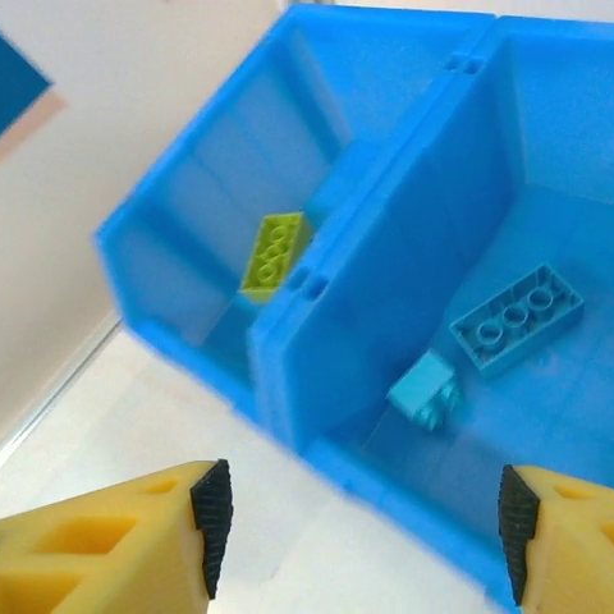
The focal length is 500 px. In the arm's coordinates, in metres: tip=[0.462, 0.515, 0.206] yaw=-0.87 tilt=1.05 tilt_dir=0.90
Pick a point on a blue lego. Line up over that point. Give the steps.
Blue lego: pixel (537, 307)
Where the gripper would land: (471, 552)
Gap right in the picture: about 0.045 m
Gap up in the picture: about 0.118 m
Picture right, in the arm's axes = (cos(yaw), sin(yaw)) = (cos(-0.87), sin(-0.87)) = (0.645, -0.764)
Picture up, in the arm's axes = (-sin(yaw), cos(yaw)) = (0.764, 0.645)
Move = gap right * picture right + gap up * picture up = 0.045 * (0.645, -0.764) + 0.118 * (0.764, 0.645) = (0.119, 0.042) m
New position = tip + move = (0.462, 0.515) + (0.119, 0.042) = (0.581, 0.557) m
Distance to move = sqrt(0.119^2 + 0.042^2) = 0.126 m
Lined up before the move (within 0.02 m)? 0.126 >= 0.02, so no
